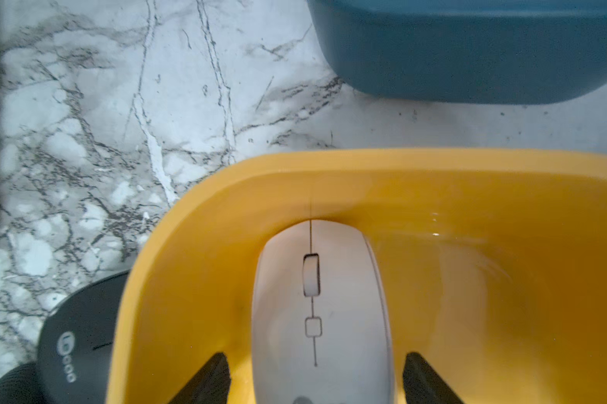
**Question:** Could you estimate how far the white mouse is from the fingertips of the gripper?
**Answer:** It's 1.0 centimeters.

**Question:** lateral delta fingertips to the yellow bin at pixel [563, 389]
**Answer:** 9.9 centimeters right to line up with the yellow bin.

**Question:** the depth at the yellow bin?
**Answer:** 10.6 centimeters, roughly.

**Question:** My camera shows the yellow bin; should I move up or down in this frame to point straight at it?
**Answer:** That's a move down.

